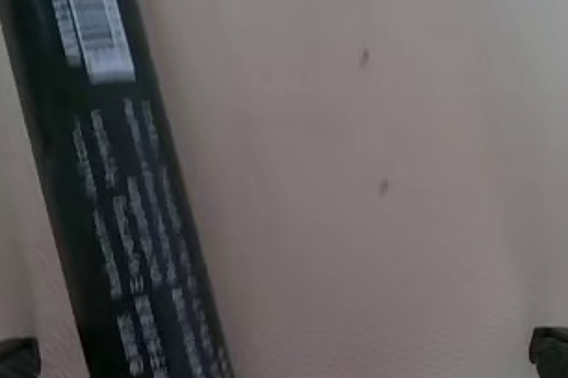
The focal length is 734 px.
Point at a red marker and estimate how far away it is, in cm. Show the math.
Location: (136, 293)
Endpoints: (73, 309), (206, 276)
Apparent size = √((206 − 73)² + (309 − 276)²) = 137 px
Actual size ≈ 1.7 cm
Depth = focal length × actual size ÷ apparent size = 734 × 1.7 ÷ 137 = 9.1 cm
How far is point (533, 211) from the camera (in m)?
0.105
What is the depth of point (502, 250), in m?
0.104
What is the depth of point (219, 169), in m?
0.102
